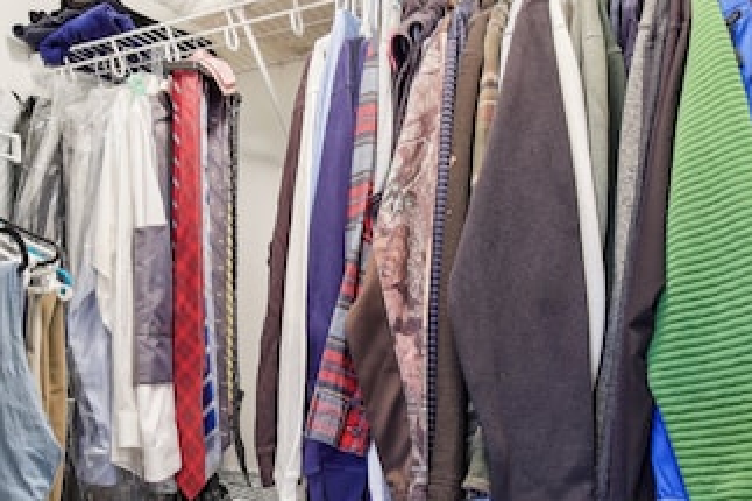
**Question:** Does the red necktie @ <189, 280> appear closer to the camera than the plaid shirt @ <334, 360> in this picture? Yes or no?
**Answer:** No.

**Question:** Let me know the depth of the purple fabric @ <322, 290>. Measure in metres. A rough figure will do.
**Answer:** ~1.20 metres.

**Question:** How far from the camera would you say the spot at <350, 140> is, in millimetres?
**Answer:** ~1240 millimetres.

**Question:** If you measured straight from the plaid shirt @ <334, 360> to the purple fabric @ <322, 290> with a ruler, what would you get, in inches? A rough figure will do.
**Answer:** ~4 inches.

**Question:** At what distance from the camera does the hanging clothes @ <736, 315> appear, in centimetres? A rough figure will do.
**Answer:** ~89 centimetres.

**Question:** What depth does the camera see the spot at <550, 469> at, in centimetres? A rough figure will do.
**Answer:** ~97 centimetres.

